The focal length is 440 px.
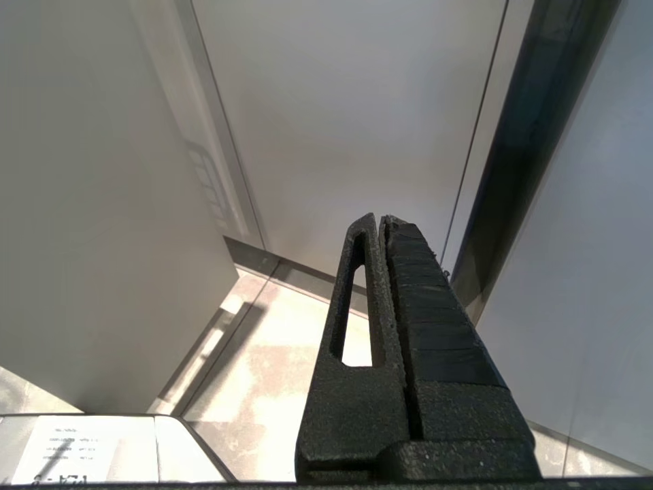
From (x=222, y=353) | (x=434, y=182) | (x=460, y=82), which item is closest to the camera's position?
(x=460, y=82)

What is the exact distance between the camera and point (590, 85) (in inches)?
10.82

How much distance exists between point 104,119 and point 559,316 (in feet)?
1.74

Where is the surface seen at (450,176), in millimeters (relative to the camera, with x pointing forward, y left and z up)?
(491, -141, 77)

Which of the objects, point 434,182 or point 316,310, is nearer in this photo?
point 434,182

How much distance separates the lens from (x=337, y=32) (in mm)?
414

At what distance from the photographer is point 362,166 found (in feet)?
1.76

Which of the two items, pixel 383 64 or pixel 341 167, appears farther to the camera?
pixel 341 167

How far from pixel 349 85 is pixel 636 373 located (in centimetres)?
45.6

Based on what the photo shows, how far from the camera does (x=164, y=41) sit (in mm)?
519

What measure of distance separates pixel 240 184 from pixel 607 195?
50.0 cm

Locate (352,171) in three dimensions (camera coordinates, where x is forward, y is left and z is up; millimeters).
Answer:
(553, -33, 92)

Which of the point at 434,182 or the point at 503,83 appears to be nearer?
the point at 503,83

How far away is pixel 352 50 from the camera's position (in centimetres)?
42.2

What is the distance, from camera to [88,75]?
467 millimetres

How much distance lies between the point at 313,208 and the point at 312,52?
0.818 feet

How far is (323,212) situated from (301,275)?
28.2 cm

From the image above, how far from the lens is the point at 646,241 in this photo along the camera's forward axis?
342mm

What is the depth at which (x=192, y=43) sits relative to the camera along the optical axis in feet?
1.65

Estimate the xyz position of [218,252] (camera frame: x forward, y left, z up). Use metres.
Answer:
(0.737, 0.180, -0.012)

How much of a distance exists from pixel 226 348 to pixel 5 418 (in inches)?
13.58

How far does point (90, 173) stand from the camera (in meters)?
0.48

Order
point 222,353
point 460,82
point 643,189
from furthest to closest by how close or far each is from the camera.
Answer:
point 222,353 > point 460,82 > point 643,189
